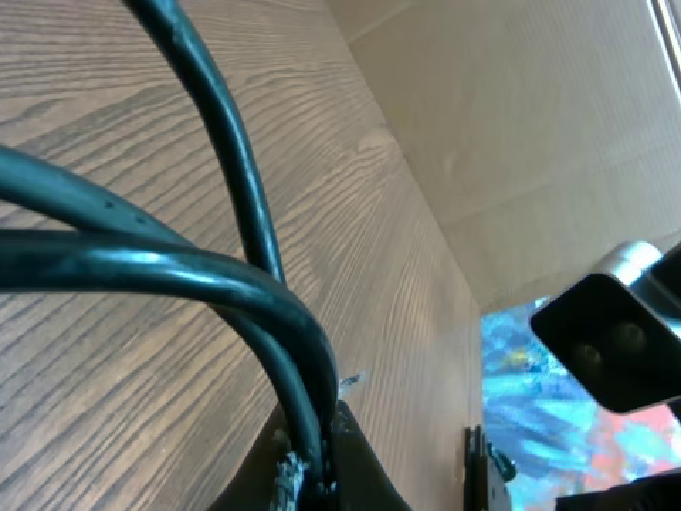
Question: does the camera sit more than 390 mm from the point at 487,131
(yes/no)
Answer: Yes

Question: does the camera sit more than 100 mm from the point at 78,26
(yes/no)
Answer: Yes

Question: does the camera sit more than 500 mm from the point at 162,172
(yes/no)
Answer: No

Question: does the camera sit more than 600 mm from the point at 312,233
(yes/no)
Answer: No

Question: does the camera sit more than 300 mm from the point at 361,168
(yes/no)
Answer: Yes

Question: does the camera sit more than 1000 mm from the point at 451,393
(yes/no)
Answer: No

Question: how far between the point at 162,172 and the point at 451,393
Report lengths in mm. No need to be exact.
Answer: 465

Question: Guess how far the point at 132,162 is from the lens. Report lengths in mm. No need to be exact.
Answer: 256

